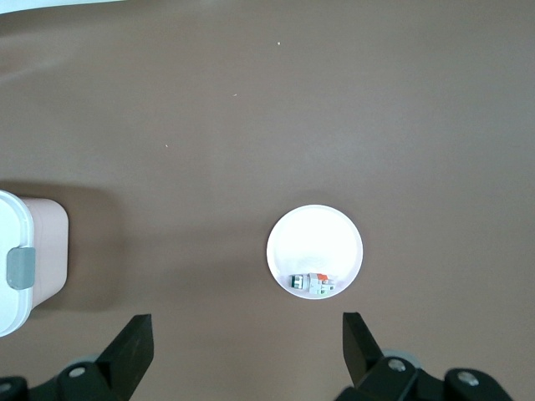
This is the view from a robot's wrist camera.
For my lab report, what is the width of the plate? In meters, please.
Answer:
Approximately 0.185 m.
